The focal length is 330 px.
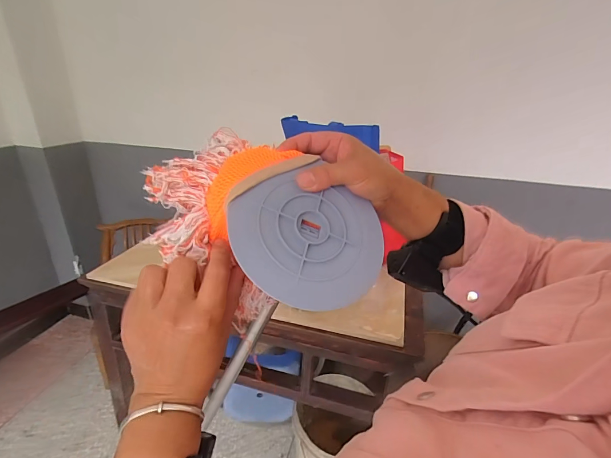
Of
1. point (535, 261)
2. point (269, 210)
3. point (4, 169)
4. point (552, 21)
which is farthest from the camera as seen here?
point (4, 169)

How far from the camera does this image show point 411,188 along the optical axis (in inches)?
13.34

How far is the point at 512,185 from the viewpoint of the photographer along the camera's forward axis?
1.311m

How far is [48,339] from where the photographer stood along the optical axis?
68.92 inches

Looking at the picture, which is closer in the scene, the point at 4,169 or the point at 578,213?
the point at 578,213

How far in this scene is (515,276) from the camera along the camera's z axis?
0.328 m

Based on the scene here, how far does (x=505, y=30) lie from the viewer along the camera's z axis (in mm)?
1230

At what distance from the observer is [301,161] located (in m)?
0.315

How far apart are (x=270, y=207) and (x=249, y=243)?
4.0cm

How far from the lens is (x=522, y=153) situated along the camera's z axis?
1.280 m

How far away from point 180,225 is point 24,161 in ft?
6.074

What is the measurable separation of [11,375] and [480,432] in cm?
211.2

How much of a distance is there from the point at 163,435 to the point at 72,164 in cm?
189.0

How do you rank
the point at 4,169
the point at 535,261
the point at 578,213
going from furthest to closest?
the point at 4,169 → the point at 578,213 → the point at 535,261

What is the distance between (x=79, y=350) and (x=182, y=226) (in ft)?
6.172

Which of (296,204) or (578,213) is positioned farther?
(578,213)

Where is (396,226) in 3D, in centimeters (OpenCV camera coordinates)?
(9.7, -0.3, 35.3)

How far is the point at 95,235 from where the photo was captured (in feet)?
6.051

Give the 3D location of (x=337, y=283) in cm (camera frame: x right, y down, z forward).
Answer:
(2.7, 4.6, 28.0)

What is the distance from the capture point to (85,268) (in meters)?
1.853

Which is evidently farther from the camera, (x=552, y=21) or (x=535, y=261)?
(x=552, y=21)

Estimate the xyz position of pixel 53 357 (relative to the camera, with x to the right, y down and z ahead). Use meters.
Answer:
(-1.252, 0.638, 1.644)

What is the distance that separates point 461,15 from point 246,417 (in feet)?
5.651
